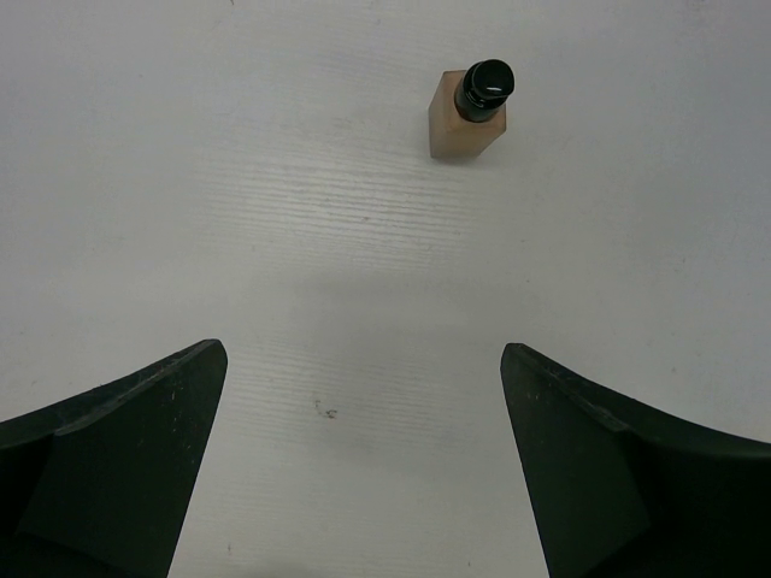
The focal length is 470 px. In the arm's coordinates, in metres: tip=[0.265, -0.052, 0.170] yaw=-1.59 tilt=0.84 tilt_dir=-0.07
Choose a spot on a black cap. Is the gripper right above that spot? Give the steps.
Black cap: at (468, 114)
Where the gripper would land: (359, 311)
Gap right in the picture ≈ 0.051 m
Gap up in the picture ≈ 0.100 m
Picture right, in the arm's axes = (cos(yaw), sin(yaw)) = (cos(-1.59), sin(-1.59)) = (-0.019, -1.000)
Picture up, in the arm's axes = (-sin(yaw), cos(yaw)) = (1.000, -0.019)
Move = gap right × picture right + gap up × picture up = 0.051 × (-0.019, -1.000) + 0.100 × (1.000, -0.019) = (0.099, -0.053) m
Goal = tip + move = (0.265, -0.052) + (0.099, -0.053) = (0.364, -0.105) m
Length of the move = √(0.099² + (-0.053)²) = 0.112 m
Lined up (within 0.02 m)? 0.112 ≥ 0.02, so no
